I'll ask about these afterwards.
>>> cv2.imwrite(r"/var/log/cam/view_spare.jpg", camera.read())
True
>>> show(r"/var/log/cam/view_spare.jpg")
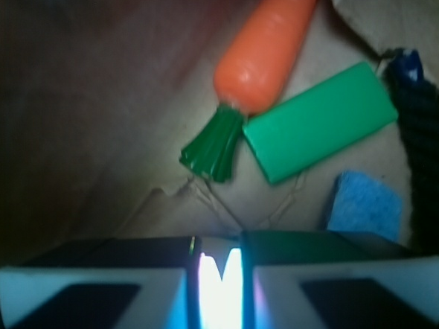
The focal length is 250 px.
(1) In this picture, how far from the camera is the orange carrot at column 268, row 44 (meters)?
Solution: From where the picture was taken, the orange carrot at column 268, row 44 is about 0.095 m away.
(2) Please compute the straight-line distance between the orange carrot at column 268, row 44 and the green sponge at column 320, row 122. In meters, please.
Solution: The orange carrot at column 268, row 44 and the green sponge at column 320, row 122 are 0.038 m apart.
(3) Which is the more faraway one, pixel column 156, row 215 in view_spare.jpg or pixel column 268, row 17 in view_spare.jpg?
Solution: Between pixel column 268, row 17 in view_spare.jpg and pixel column 156, row 215 in view_spare.jpg, the one that lies farther from the camera is pixel column 156, row 215 in view_spare.jpg.
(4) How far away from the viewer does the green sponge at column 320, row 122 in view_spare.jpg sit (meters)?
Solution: Seen from the camera, the green sponge at column 320, row 122 in view_spare.jpg lies at a depth of 0.103 m.
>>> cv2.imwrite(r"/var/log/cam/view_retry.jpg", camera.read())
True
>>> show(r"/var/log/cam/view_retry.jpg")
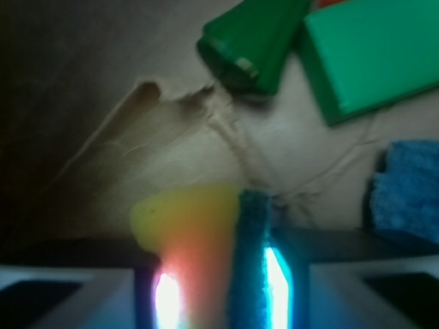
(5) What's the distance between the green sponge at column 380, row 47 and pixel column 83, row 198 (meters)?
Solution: A string stretched from the green sponge at column 380, row 47 to pixel column 83, row 198 would measure 0.094 m.
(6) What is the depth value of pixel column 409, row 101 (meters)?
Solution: Along the camera's viewing axis, pixel column 409, row 101 is 0.074 m out.
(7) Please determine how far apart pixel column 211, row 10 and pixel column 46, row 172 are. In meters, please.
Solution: distance from pixel column 211, row 10 to pixel column 46, row 172 is roughly 0.072 m
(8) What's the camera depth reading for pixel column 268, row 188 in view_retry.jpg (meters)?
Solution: From the lens, pixel column 268, row 188 in view_retry.jpg is about 0.073 m away.
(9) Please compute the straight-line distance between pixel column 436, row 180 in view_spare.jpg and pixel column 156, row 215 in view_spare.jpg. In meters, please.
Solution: The actual distance between pixel column 436, row 180 in view_spare.jpg and pixel column 156, row 215 in view_spare.jpg is close to 0.129 m.
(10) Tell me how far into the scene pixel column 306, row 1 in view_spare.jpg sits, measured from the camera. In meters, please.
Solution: Relative to the camera, pixel column 306, row 1 in view_spare.jpg sits at a depth of 0.101 m.
